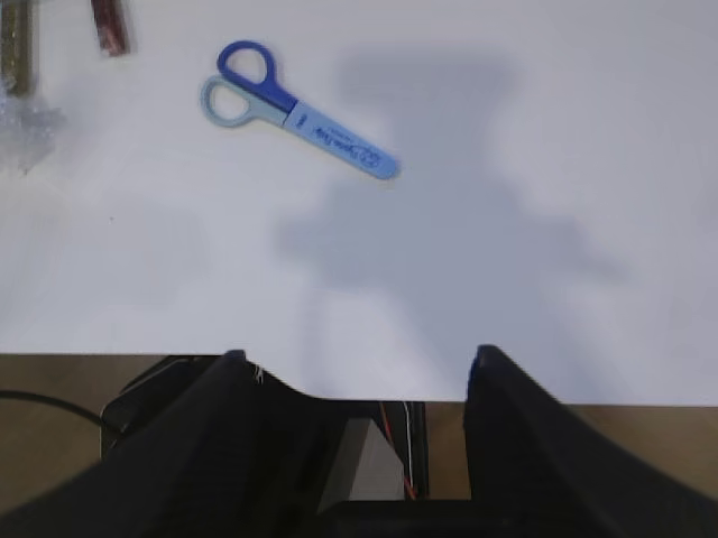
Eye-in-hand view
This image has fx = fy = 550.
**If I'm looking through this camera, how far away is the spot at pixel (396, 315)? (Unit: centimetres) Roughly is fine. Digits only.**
31

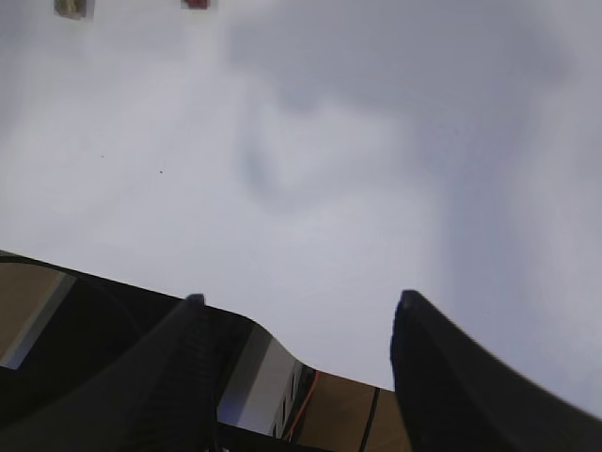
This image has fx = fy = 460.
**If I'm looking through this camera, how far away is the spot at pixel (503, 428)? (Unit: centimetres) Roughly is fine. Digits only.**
6

